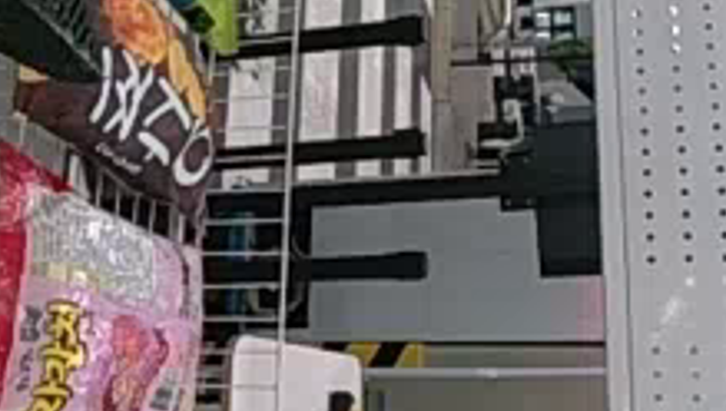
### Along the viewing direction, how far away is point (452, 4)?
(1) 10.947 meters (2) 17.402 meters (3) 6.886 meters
(3) 6.886 meters

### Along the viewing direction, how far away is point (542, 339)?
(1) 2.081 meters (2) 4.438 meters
(1) 2.081 meters

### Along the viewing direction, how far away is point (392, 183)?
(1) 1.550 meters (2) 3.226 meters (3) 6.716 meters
(1) 1.550 meters

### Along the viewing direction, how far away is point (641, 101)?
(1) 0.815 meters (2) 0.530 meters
(2) 0.530 meters

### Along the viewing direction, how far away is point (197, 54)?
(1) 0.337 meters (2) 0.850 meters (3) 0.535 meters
(3) 0.535 meters

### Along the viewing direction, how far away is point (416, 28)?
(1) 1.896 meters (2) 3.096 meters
(1) 1.896 meters

